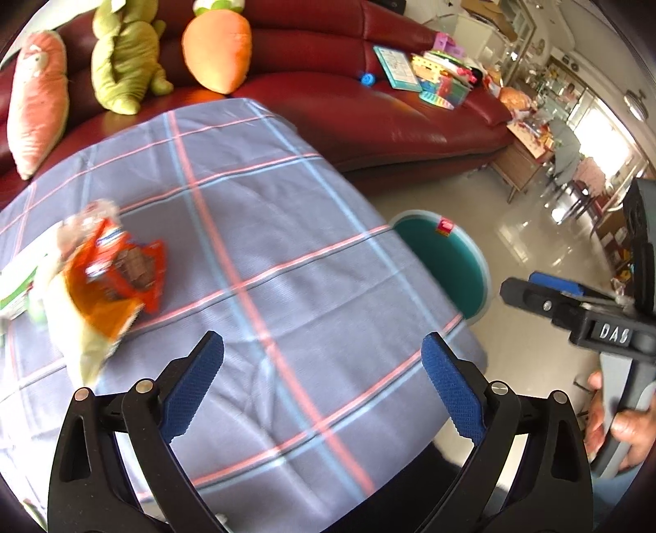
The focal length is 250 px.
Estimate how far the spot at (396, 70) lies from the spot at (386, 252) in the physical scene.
about 122.2 centimetres
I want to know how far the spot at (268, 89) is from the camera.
about 63.7 centimetres
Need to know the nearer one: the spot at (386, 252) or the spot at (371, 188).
the spot at (386, 252)
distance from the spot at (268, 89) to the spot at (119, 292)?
about 74.3 centimetres
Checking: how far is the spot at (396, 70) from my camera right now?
about 95.6 centimetres
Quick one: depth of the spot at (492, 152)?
about 122.9 centimetres
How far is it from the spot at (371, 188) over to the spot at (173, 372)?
about 87.2 centimetres
